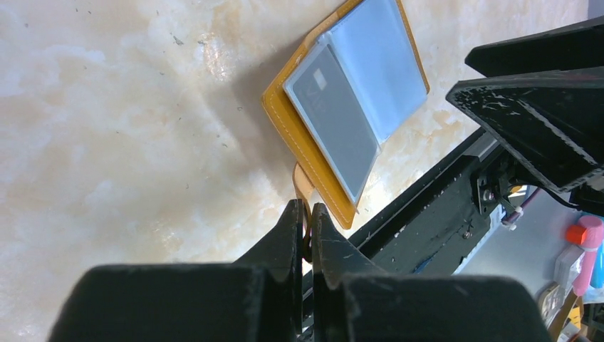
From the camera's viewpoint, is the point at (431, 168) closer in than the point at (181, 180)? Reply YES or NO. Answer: NO
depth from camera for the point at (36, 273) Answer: ~13.8cm
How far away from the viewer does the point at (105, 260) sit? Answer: ~15.3cm
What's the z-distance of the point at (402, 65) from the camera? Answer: ~23.3cm
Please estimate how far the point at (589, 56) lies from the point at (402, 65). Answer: ~10.8cm
